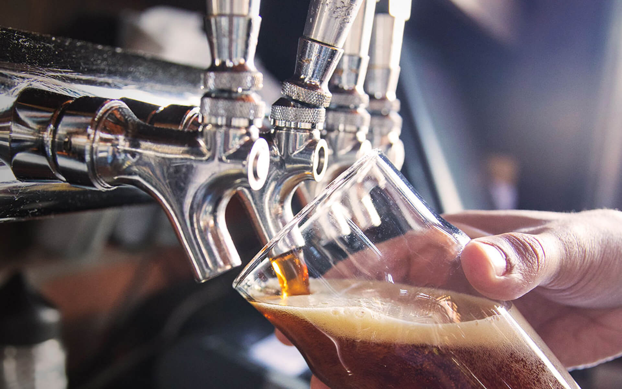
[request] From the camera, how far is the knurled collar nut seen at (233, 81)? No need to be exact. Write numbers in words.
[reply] Thirteen inches.
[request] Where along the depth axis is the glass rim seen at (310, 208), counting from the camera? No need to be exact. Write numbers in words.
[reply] Thirteen inches.
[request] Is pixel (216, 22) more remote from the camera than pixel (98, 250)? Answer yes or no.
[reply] No.
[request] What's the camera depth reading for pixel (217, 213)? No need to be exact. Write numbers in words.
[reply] Thirteen inches.
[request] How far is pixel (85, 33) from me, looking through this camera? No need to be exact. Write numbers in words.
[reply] Sixteen inches.
